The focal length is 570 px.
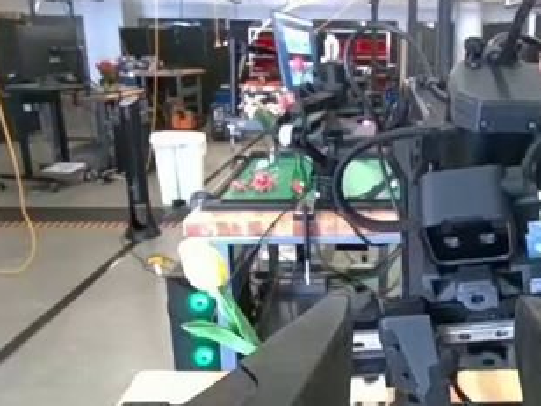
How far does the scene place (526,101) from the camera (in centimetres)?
29.8

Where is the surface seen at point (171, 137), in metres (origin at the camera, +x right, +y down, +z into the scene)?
(-0.792, -0.537, 5.036)

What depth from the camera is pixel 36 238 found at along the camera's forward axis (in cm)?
458.6

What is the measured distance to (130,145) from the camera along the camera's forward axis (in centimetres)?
468.4

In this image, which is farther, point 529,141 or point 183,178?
point 183,178

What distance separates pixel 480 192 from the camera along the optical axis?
269mm

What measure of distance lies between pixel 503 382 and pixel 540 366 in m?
0.784

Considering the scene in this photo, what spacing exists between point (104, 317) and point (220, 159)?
7.786 feet

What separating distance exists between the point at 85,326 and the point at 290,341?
126.54 inches

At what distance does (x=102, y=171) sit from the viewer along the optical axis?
615.1cm

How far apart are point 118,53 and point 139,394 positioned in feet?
17.640

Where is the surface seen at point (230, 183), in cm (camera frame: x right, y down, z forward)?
(-13.4, -7.0, 217.6)

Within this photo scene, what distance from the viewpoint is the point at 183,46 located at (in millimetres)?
5608

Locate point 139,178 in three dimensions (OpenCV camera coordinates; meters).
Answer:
(-0.974, -0.184, 4.693)

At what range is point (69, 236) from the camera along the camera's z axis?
4.614m

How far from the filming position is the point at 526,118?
0.300 metres

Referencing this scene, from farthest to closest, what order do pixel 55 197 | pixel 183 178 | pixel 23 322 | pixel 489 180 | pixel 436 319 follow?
pixel 55 197, pixel 183 178, pixel 23 322, pixel 436 319, pixel 489 180

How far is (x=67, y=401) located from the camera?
2.438 meters

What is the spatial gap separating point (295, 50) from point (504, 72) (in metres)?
2.947

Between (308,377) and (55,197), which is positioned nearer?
(308,377)

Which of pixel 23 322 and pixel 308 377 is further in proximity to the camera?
pixel 23 322

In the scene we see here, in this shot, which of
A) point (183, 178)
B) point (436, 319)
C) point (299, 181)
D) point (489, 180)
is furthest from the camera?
point (183, 178)

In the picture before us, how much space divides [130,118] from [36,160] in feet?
6.527
